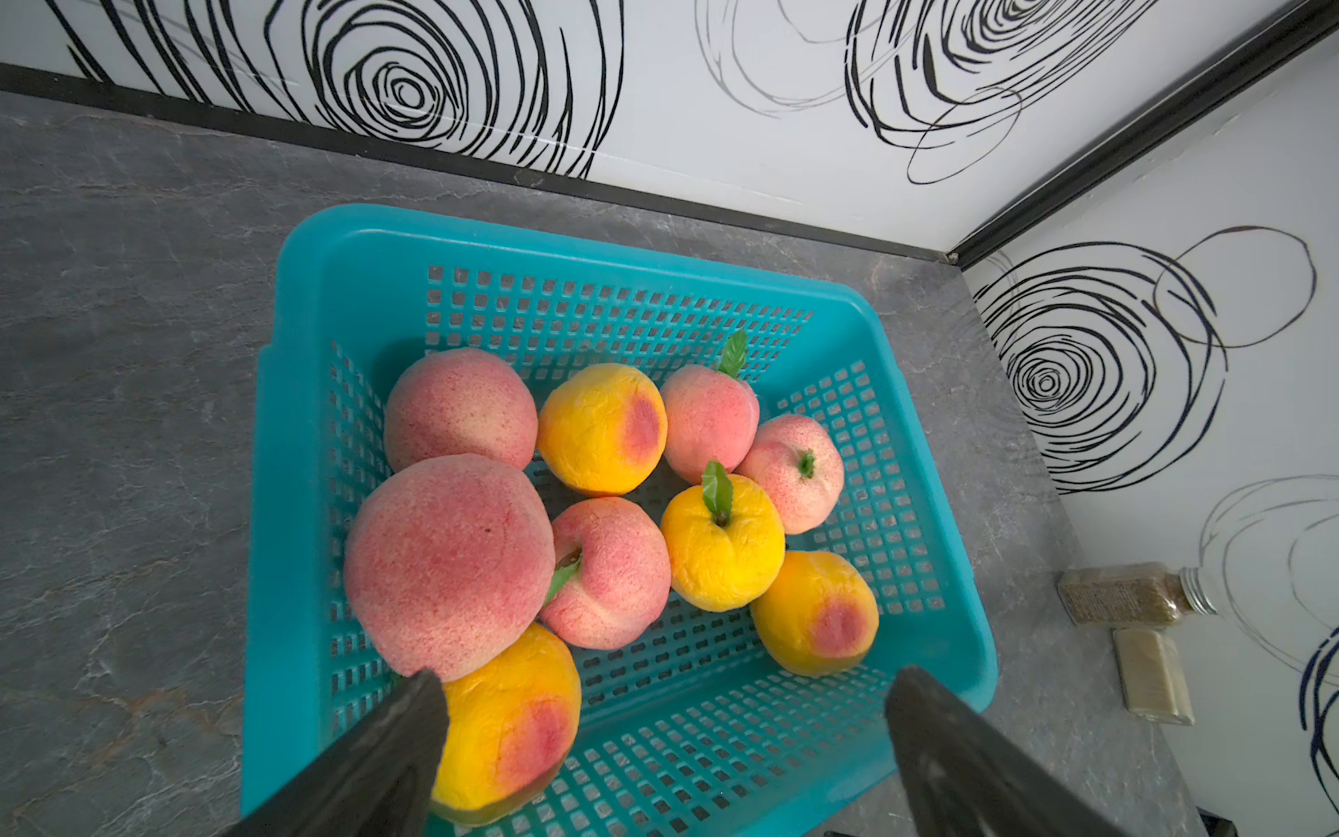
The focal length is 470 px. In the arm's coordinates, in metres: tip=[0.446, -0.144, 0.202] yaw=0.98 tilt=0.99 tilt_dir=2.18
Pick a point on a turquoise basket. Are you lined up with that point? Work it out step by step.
Turquoise basket: at (580, 246)
Where the gripper would land if it went straight down: (520, 669)
Error right in the picture ≈ -0.001 m
Error up in the picture ≈ 0.182 m
Picture right, in the arm's axes = (cos(yaw), sin(yaw)) = (cos(0.98), sin(0.98)) = (0.557, 0.830)
Picture up, in the arm's axes = (-sin(yaw), cos(yaw)) = (-0.830, 0.557)
Move = error right * picture right + error up * picture up = -0.001 * (0.557, 0.830) + 0.182 * (-0.830, 0.557) = (-0.152, 0.101) m
Goal = tip + move = (0.446, -0.144) + (-0.152, 0.101) = (0.294, -0.043) m
Distance to move = sqrt((-0.152)^2 + 0.101^2) = 0.182 m
Lined up (within 0.02 m)? 0.182 >= 0.02, so no
